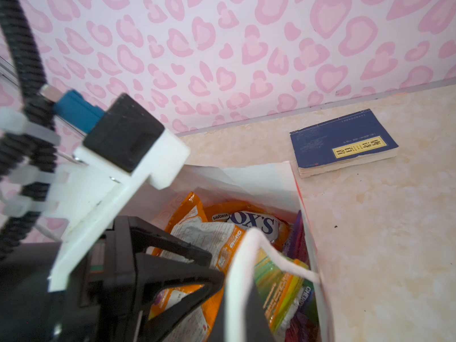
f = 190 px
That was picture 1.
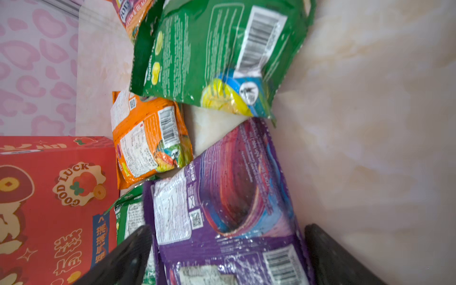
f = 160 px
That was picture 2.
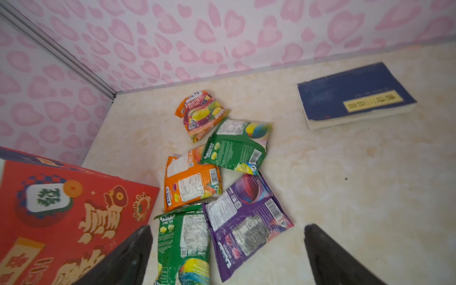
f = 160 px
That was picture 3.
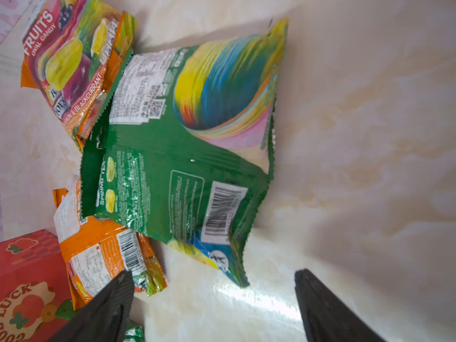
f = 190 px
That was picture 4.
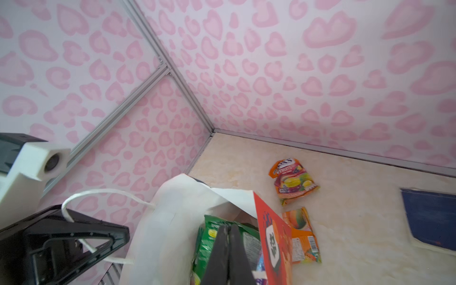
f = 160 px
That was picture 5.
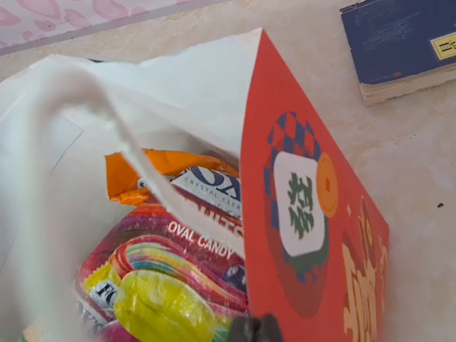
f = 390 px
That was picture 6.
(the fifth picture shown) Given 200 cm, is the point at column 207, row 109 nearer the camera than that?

yes

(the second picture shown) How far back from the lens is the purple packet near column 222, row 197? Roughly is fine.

10 cm

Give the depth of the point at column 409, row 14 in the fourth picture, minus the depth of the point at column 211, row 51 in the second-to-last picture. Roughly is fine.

-47 cm

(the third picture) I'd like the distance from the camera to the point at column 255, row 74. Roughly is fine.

49 cm

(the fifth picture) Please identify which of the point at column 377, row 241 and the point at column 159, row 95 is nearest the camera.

the point at column 377, row 241

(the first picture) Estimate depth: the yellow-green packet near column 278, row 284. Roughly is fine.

14 cm

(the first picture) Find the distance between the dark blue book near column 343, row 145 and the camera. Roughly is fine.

40 cm

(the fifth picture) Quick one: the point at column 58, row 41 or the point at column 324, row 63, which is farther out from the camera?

the point at column 58, row 41

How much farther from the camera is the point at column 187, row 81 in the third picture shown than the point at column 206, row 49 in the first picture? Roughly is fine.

13 cm

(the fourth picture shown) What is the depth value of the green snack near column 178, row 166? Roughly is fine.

10 cm

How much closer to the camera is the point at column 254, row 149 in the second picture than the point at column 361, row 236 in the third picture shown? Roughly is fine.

17 cm

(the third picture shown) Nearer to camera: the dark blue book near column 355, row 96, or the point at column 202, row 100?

the dark blue book near column 355, row 96

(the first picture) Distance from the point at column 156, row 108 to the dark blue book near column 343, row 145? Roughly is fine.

58 cm

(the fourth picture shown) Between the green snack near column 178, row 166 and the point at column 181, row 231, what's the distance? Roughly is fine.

4 cm

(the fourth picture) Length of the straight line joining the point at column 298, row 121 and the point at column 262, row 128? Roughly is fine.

3 cm

